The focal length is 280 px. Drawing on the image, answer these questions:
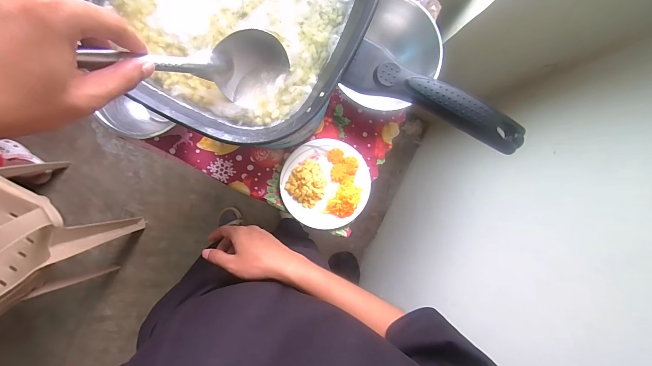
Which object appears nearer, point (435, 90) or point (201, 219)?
point (435, 90)

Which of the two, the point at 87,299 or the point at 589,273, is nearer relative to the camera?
the point at 589,273

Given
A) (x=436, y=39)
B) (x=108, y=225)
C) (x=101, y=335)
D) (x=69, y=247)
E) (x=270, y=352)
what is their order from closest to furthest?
(x=270, y=352) → (x=436, y=39) → (x=69, y=247) → (x=108, y=225) → (x=101, y=335)

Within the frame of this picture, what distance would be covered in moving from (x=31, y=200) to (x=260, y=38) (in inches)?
40.24

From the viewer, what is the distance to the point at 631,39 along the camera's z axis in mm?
538

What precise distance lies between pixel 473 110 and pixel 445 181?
0.74 metres

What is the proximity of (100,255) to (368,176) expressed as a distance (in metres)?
1.28

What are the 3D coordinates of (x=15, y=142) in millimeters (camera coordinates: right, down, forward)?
(-1348, -177, 1238)

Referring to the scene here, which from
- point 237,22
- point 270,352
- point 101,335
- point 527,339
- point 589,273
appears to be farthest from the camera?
point 101,335

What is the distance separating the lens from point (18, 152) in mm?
1223

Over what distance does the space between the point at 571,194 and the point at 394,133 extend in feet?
1.20

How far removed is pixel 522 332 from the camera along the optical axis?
518 mm

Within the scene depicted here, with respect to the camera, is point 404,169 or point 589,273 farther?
point 404,169

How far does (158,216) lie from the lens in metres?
1.32

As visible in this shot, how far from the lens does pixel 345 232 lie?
0.69m

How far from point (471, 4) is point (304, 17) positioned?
65.7 cm

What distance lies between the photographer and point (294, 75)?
1.023 feet

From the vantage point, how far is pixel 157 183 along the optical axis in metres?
1.30

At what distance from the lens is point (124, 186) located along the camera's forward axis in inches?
51.51

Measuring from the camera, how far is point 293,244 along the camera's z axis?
1.28 meters

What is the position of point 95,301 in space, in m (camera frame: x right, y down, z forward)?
(-1.029, 0.528, 1.272)

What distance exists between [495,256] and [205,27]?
27.06 inches

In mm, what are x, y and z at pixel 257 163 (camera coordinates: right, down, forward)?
(-160, -46, 671)
